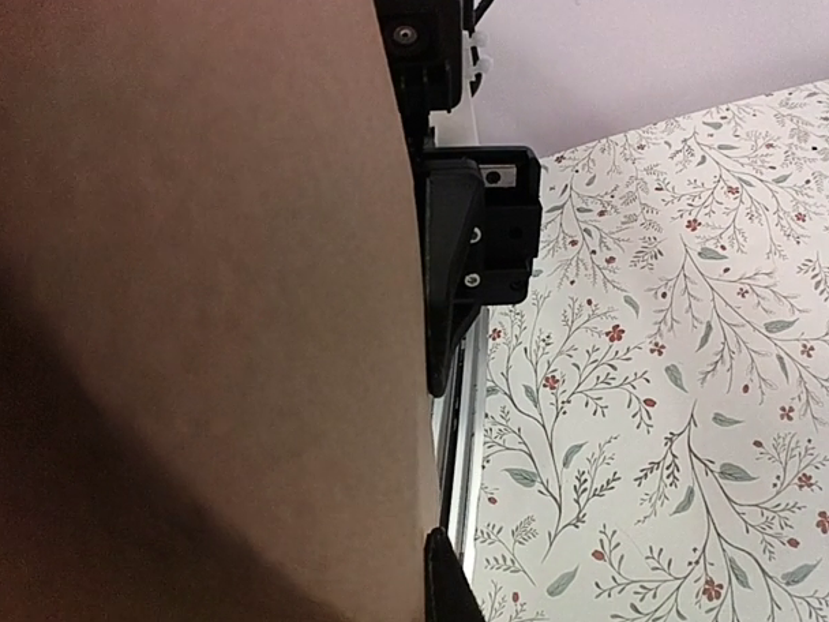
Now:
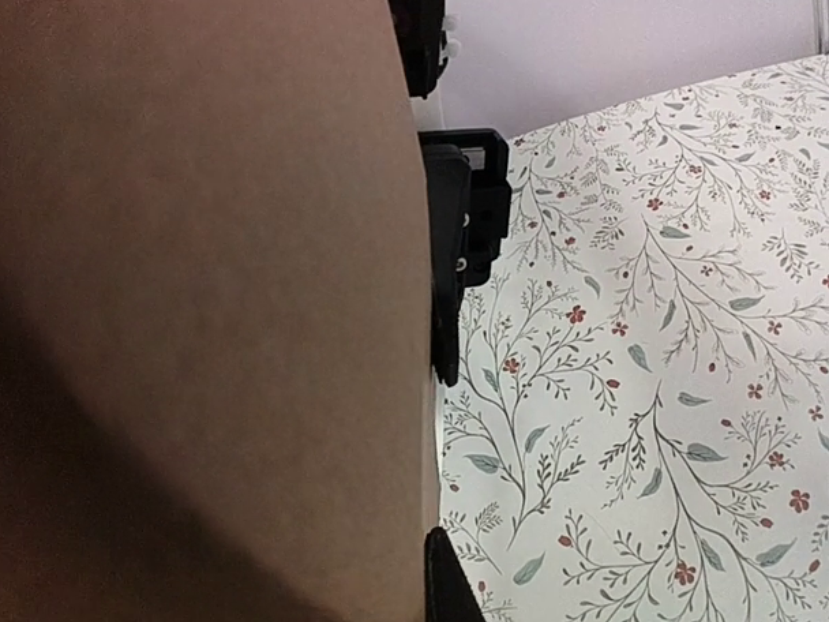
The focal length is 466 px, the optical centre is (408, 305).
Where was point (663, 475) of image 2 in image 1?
[695, 493]
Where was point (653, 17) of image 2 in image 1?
[692, 35]
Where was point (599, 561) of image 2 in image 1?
[630, 575]
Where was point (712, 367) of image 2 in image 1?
[746, 389]
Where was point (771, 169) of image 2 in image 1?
[807, 191]
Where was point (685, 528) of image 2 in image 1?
[714, 546]
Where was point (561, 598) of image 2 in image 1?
[592, 610]
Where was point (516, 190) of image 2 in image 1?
[556, 207]
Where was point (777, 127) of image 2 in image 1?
[814, 148]
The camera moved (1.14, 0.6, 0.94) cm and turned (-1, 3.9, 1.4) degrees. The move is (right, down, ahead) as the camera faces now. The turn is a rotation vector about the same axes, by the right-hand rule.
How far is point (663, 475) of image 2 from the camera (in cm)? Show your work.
Same point in image 1: (695, 493)
Lens distortion: too large to triangulate
Estimated depth: about 28.8 cm
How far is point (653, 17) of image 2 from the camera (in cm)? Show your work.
Same point in image 1: (692, 35)
Lens distortion: too large to triangulate
Estimated depth: about 51.9 cm
